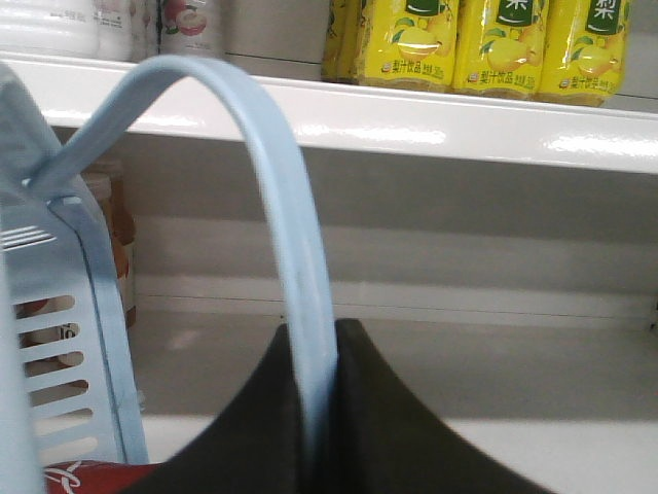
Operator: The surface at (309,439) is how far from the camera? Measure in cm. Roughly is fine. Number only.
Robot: 8
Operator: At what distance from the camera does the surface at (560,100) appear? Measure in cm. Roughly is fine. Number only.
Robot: 32
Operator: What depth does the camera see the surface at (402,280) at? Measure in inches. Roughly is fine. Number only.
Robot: 26
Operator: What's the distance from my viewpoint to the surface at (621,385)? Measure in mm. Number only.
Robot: 585
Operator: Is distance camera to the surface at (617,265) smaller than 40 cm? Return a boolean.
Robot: false
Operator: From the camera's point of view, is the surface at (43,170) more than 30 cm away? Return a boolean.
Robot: false
